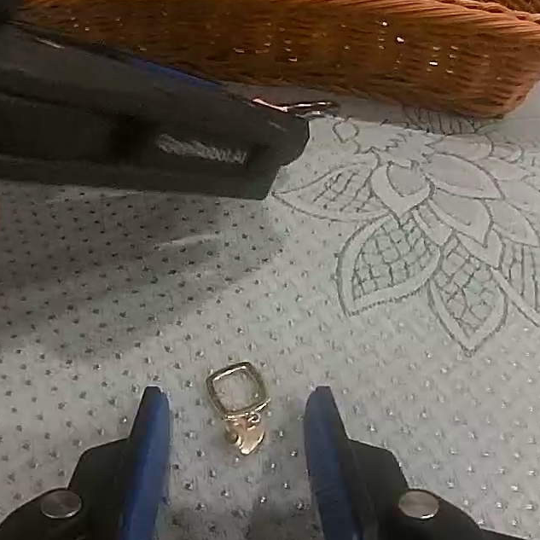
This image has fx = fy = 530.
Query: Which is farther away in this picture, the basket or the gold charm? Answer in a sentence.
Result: The basket is further away.
